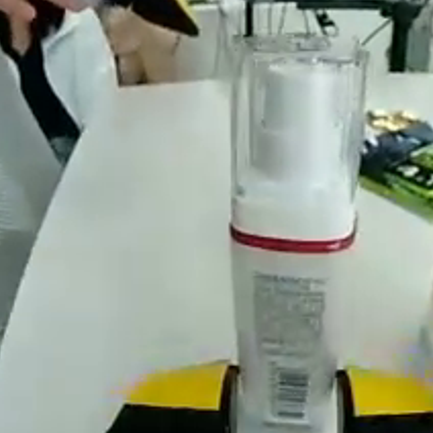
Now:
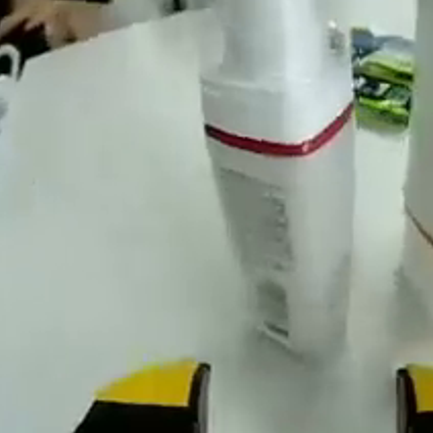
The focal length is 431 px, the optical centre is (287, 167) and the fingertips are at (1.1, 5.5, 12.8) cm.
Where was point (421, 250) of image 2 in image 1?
out of view
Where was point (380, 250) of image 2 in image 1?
[410, 317]
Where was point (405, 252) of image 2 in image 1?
[430, 317]
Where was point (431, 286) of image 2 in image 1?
out of view
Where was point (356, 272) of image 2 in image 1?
[386, 337]
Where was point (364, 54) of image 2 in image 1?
[421, 145]
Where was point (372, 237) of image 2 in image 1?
[406, 307]
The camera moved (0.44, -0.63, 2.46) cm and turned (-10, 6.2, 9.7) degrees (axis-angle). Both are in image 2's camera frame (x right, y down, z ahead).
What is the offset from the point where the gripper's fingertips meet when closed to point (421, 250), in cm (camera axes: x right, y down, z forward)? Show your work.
Same point in image 1: out of view, so can't triangulate
Estimated depth ≈ 13.3 cm
Right of the camera ≈ 4.4 cm
Down from the camera ≈ 2.7 cm
From the fingertips = (right, down, depth) - fingertips = (4.4, 2.7, 13.3) - (1.1, 5.5, 12.8) = (3.3, -2.8, 0.5) cm
Would closing now pinch that exact spot? no
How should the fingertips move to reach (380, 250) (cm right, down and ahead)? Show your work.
Same point in image 1: (410, 317)
Lens distortion: too large to triangulate
Estimated depth ≈ 17.1 cm
Right of the camera ≈ 3.8 cm
Down from the camera ≈ 3.4 cm
From the fingertips = (right, down, depth) - fingertips = (3.8, 3.4, 17.1) - (1.1, 5.5, 12.8) = (2.7, -2.1, 4.3) cm
Would closing now pinch that exact spot? no
